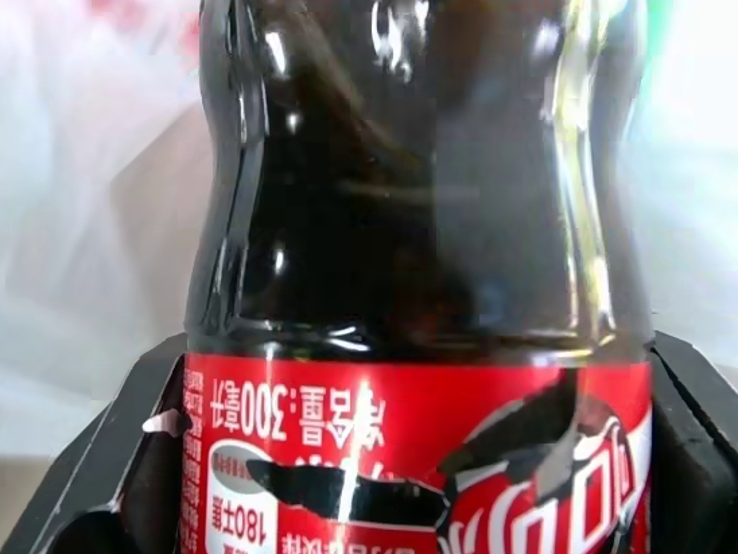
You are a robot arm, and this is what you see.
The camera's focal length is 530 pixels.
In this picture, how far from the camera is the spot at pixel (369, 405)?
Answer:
approx. 5.6 centimetres
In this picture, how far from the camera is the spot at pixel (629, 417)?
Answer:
approx. 6.2 centimetres
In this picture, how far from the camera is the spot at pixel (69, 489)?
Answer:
approx. 5.8 centimetres
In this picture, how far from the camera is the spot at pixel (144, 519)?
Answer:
approx. 6.0 centimetres
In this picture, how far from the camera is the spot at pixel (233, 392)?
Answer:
approx. 5.9 centimetres
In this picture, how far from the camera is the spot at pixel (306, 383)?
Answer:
approx. 5.6 centimetres
